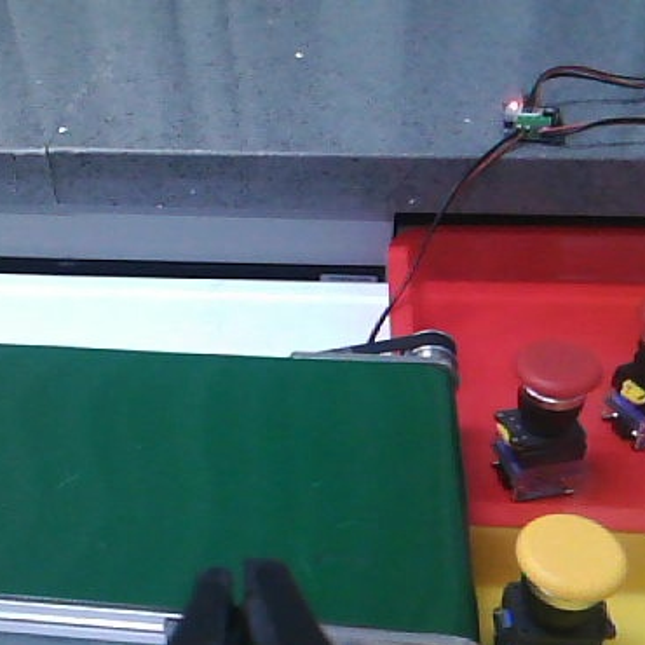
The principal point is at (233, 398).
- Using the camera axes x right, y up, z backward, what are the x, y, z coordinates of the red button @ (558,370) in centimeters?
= [14.8, 1.3, -39.2]
